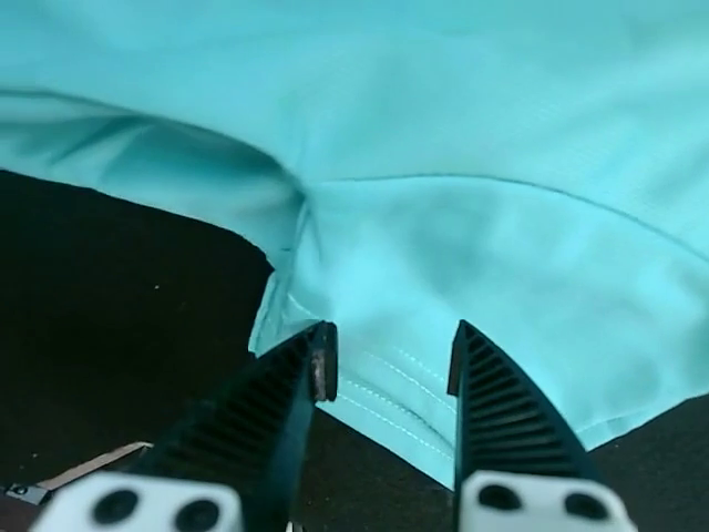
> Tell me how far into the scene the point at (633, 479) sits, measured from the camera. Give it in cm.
18.8 centimetres
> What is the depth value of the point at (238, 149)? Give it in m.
0.138 metres
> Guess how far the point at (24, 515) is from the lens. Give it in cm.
22.4 centimetres
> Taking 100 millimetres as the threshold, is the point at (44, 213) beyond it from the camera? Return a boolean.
True
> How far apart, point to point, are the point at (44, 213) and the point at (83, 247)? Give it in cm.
1.5 centimetres
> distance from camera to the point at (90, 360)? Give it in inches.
7.2 inches
